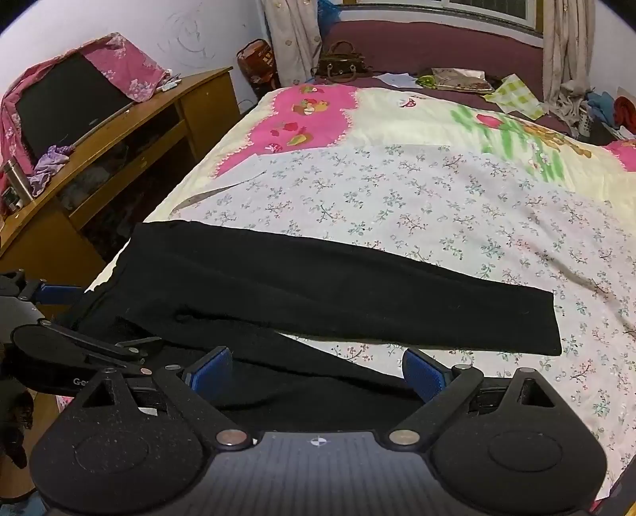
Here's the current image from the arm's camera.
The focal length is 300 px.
Measure the straight-line distance from the surface at (428, 345) to the surface at (528, 189). (Unit: mm)
Answer:
They're about 438 mm apart.
camera to the surface at (528, 189) distance pls
(Unit: mm)
Answer:
501 mm or so.
Tell me how far into the scene the surface at (448, 129) sits, measured from the camera. (Unit: mm)
Answer:
649 mm.
Please tell me the depth of the surface at (346, 179) as seen from the camera. (Unit: mm)
Answer:
Depth: 611 mm.
Which is farther away in this picture, the surface at (428, 345) or the surface at (352, 114)?
Answer:
I think the surface at (352, 114).
Range to the surface at (380, 318)? (Unit: mm)
Answer:
About 396 mm.
Find the depth of the surface at (434, 126). (Unit: mm)
Answer:
That's 661 mm.
Let me check the distance from the surface at (352, 114) to the surface at (448, 129). (Unit: mm)
Answer:
292 mm
